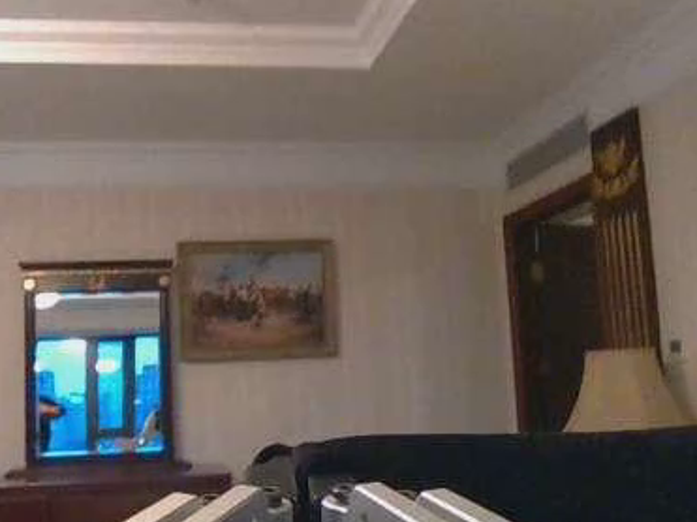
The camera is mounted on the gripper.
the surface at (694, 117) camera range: 269.4 centimeters
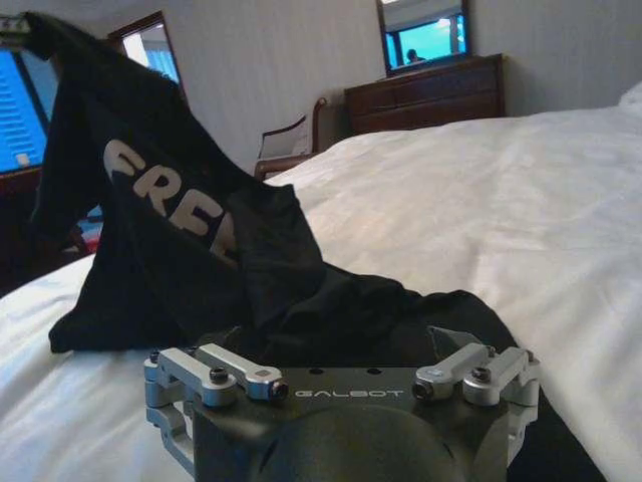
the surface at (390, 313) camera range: 30.8 centimeters
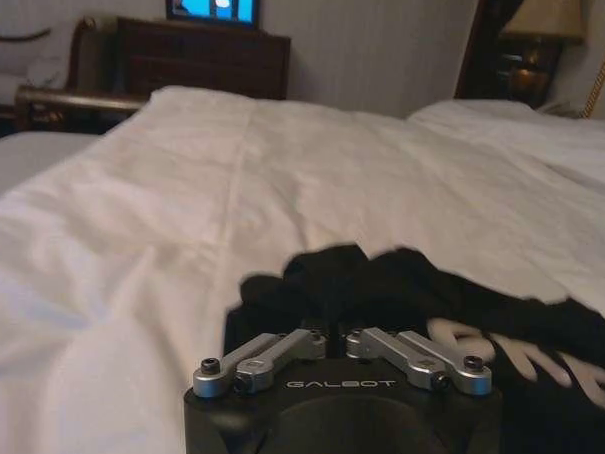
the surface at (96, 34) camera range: 241.7 centimeters
